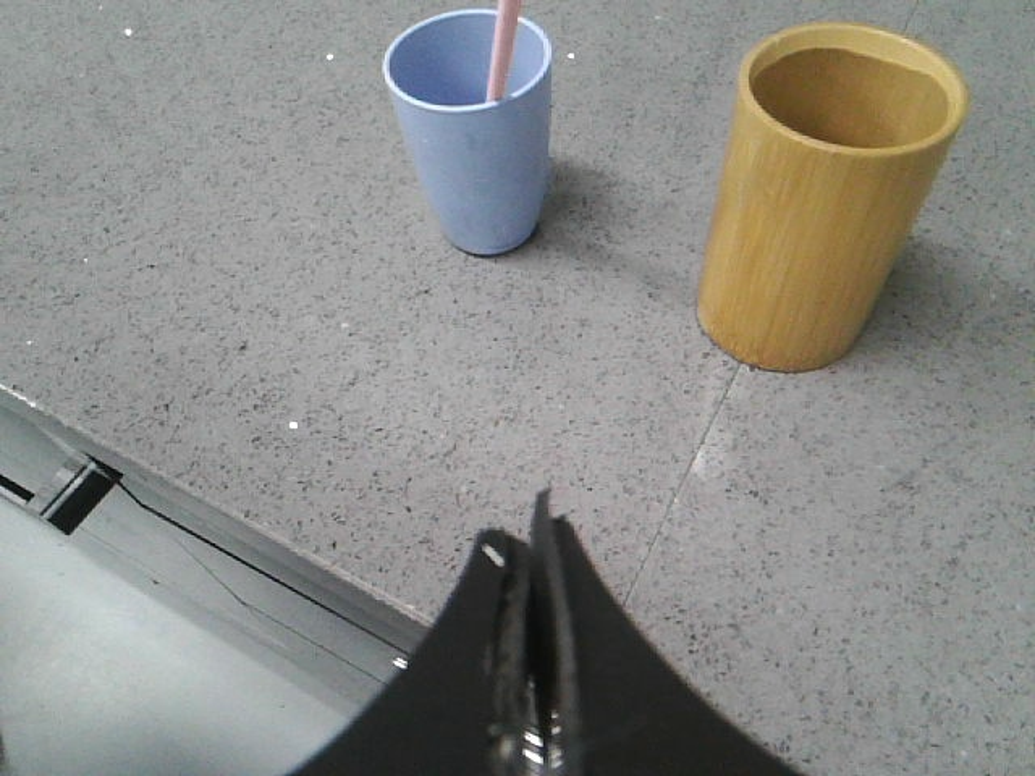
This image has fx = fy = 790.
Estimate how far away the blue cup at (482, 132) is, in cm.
37.3
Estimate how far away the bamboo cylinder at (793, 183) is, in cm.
31.1
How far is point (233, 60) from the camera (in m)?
0.57
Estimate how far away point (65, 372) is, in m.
0.41
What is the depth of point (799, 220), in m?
0.31
